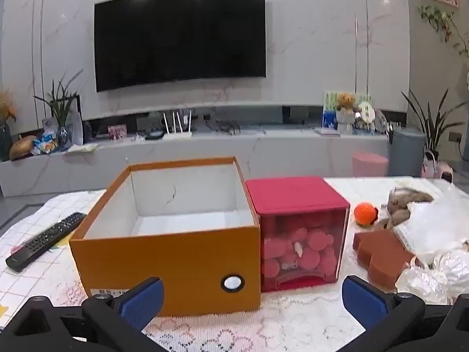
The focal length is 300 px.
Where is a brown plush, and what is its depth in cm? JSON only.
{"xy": [405, 201], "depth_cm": 48.1}
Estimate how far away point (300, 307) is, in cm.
35.1
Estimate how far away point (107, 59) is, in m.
1.656
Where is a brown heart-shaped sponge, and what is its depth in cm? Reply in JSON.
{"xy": [383, 256], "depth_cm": 38.9}
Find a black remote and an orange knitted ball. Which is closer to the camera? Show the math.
Black remote: pixel (45, 242), depth ≈ 46.4 cm
Orange knitted ball: pixel (366, 214), depth ≈ 52.4 cm
Compare the depths: 46.4 < 52.4
Answer: black remote
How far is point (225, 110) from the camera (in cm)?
201.4
